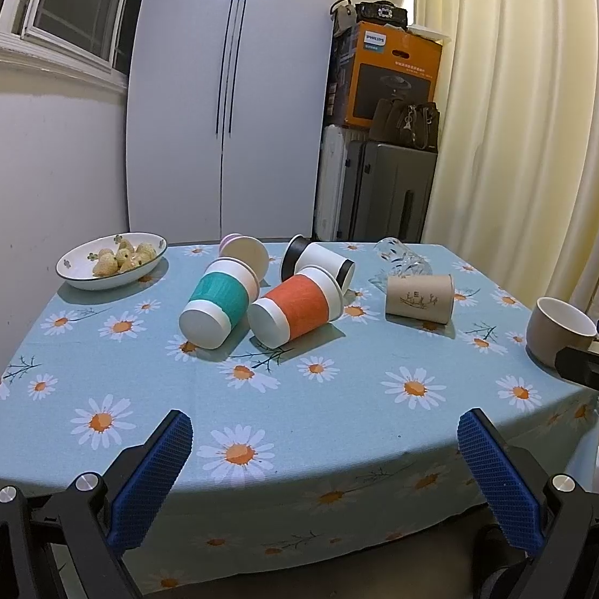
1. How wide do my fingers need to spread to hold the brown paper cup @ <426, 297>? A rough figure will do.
That'd be about 6 centimetres.
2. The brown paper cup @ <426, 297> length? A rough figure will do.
Estimated 9 centimetres.
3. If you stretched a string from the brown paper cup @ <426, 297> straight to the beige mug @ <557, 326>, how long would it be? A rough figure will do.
About 18 centimetres.
